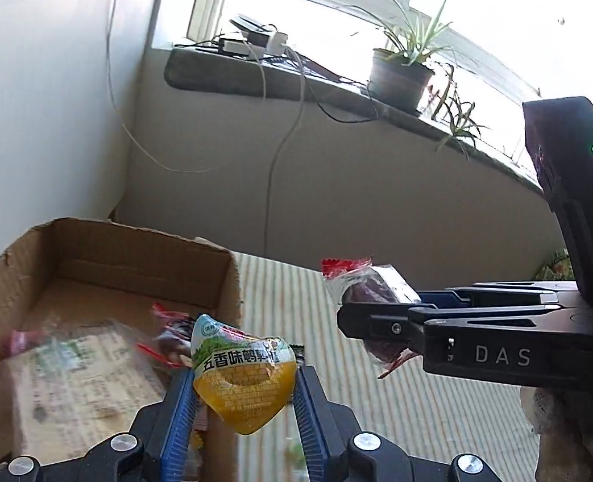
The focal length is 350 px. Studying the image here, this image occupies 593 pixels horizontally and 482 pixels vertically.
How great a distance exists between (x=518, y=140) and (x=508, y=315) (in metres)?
1.92

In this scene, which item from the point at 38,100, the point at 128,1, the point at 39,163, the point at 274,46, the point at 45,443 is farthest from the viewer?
the point at 274,46

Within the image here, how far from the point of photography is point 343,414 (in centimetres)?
8.9

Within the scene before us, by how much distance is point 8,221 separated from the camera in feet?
0.83

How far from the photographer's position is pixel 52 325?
21.1 cm

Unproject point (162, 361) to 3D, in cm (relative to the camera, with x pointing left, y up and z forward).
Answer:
(7.3, -6.6, 17.4)

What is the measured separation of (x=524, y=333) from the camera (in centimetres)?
9.2

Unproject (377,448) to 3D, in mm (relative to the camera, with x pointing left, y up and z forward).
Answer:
(-21, -48, 72)

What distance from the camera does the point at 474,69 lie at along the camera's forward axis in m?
1.33

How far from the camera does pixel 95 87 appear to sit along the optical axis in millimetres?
392

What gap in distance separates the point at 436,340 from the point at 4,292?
262 mm

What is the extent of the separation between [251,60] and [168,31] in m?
0.20

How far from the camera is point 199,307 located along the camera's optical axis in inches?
11.36

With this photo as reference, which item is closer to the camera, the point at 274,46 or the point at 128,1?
the point at 128,1

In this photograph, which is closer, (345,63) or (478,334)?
(478,334)

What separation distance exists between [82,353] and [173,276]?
0.409ft

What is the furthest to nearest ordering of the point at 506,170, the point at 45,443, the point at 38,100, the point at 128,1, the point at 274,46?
the point at 506,170, the point at 274,46, the point at 128,1, the point at 38,100, the point at 45,443

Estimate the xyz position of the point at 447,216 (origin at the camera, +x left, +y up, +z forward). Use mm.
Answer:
(-363, 67, 789)

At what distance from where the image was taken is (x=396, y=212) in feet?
2.51

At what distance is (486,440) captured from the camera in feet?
0.86

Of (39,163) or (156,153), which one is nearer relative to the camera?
(39,163)

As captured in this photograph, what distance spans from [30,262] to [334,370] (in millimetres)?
268

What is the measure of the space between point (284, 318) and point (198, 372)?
21.4cm
